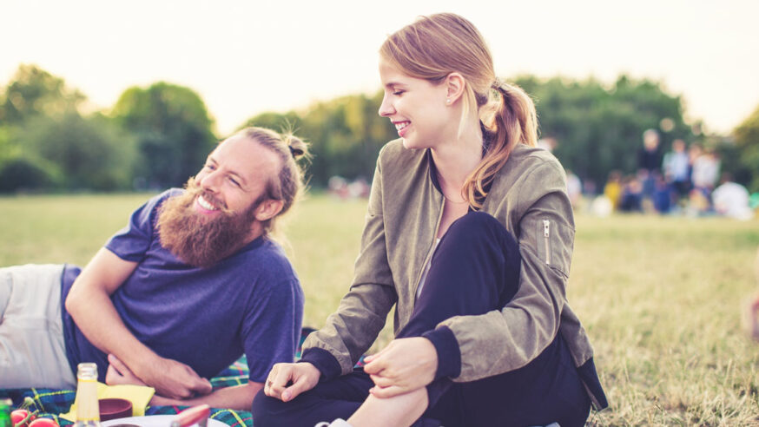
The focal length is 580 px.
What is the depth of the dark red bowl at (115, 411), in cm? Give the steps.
Opposite edges: (98, 409), (132, 409)
Actual size ≈ 14.0 cm
Apparent size = 132 − 98 = 34 px
Depth = focal length × actual size / apparent size = 580 × 14.0 / 34 = 238.8 cm
